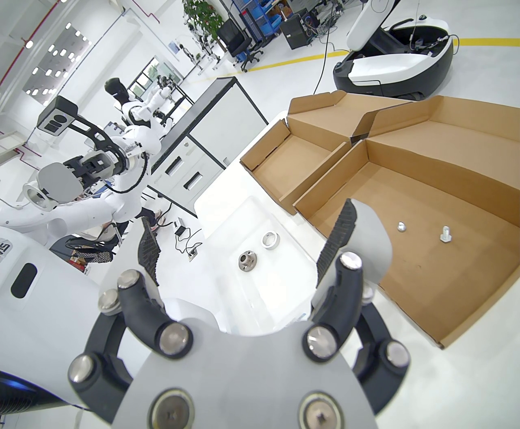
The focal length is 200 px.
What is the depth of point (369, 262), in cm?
7.6
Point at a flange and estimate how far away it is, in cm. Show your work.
Location: (248, 259)
Edges: (247, 250), (247, 271)
Size in pixels = 271 - 250 = 21 px
Actual size: about 5.2 cm
Depth = focal length * actual size / size in pixels = 200 * 5.2 / 21 = 49.5 cm
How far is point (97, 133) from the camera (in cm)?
36.4
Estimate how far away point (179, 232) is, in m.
2.463
